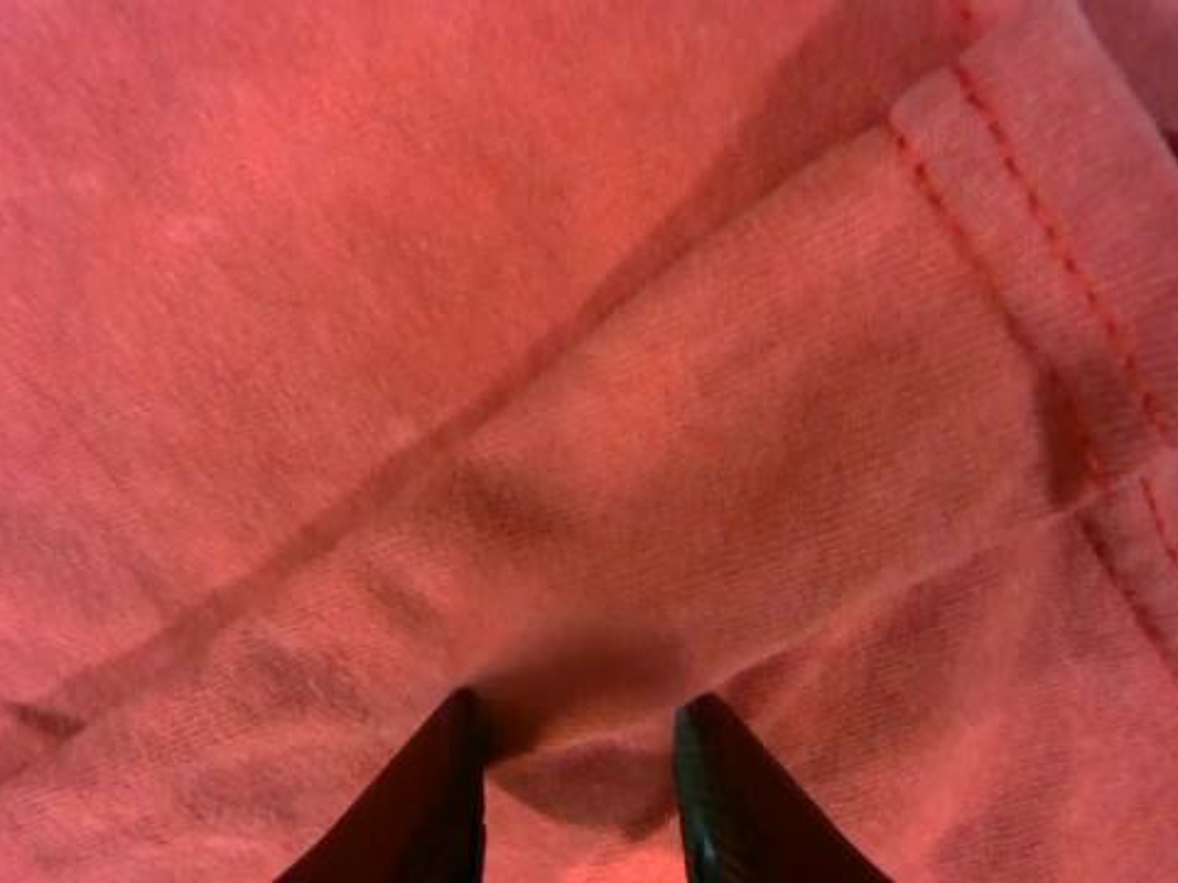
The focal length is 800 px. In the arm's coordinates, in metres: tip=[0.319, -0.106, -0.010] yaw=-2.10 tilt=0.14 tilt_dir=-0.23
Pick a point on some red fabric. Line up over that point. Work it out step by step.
Red fabric: pixel (587, 356)
Where the gripper would land: (597, 731)
Offset right in the image ≈ -0.001 m
Offset up in the image ≈ 0.046 m
Image right, in the arm's axes = (cos(yaw), sin(yaw)) = (cos(-2.10), sin(-2.10)) = (-0.505, -0.863)
Image up, in the arm's axes = (-sin(yaw), cos(yaw)) = (0.863, -0.505)
Move = offset right · image right + offset up · image up = -0.001 · (-0.505, -0.863) + 0.046 · (0.863, -0.505) = (0.040, -0.022) m
Goal = tip + move = (0.319, -0.106) + (0.040, -0.022) = (0.359, -0.128) m
Distance to move = √(0.040² + (-0.022)²) = 0.046 m
Lined up to begin with (within 0.02 m)? 0.046 ≥ 0.02, so no
